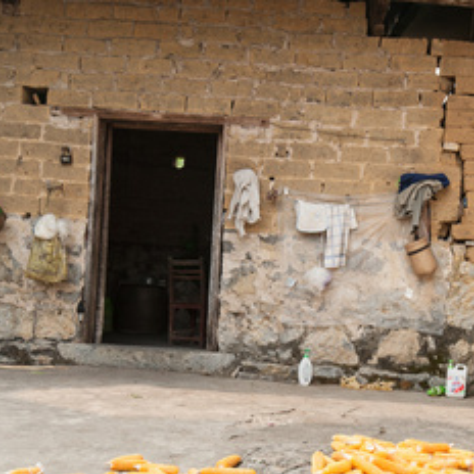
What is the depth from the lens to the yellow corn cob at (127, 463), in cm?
367.7
